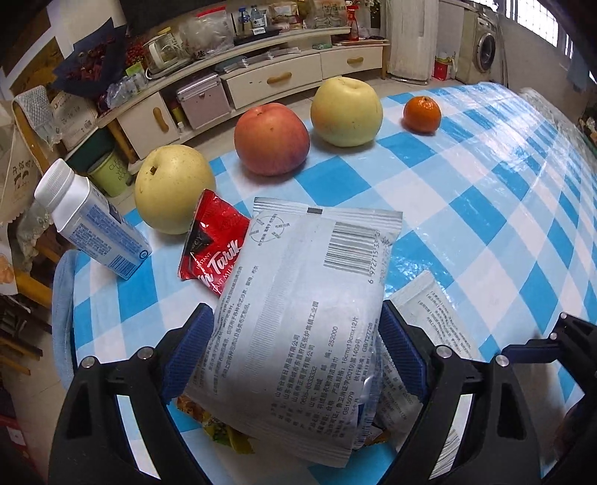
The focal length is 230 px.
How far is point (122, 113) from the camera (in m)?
0.700
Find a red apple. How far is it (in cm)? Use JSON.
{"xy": [272, 140], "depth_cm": 18.2}
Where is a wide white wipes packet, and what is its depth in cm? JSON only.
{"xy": [306, 261], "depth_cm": 11.3}
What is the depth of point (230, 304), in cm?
11.0
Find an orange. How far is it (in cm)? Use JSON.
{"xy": [422, 113], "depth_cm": 21.7}
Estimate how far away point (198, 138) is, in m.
1.058
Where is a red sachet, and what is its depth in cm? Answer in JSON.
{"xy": [213, 242], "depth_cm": 15.7}
